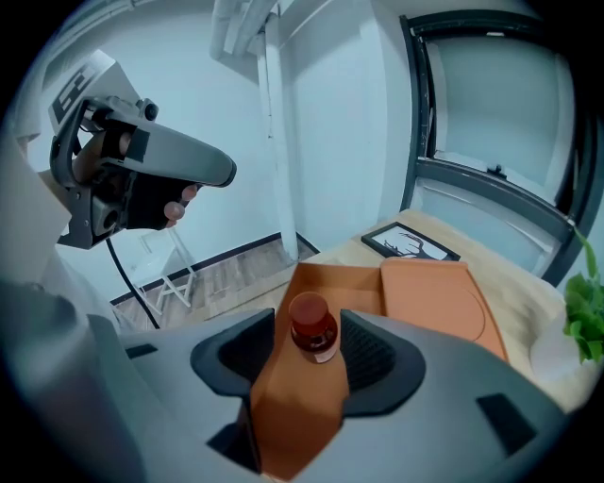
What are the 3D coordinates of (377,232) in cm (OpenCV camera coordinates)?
(19.1, -2.0, 34.8)

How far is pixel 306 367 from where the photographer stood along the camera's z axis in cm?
13.6

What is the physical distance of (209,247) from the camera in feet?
4.459

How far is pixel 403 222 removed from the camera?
1.306ft

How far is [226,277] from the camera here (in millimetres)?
1269

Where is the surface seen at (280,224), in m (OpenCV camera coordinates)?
(-0.218, -0.151, 1.324)

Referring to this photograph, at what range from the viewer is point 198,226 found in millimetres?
1216

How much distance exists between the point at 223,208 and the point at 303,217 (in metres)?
0.814

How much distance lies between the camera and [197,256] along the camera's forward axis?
131.4 cm

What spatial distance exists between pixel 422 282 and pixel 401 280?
28 mm

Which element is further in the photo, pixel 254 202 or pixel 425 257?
pixel 254 202

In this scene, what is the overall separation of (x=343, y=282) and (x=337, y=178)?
2.483 feet

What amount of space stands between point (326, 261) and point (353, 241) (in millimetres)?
104

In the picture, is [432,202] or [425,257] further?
[432,202]

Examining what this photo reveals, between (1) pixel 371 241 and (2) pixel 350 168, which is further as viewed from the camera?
(2) pixel 350 168

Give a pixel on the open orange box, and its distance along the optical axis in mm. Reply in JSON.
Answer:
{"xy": [326, 284], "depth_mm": 227}

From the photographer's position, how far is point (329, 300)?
0.696 ft

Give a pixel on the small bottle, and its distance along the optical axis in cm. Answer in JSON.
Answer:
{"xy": [313, 327], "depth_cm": 8.9}

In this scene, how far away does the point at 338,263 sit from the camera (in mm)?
284
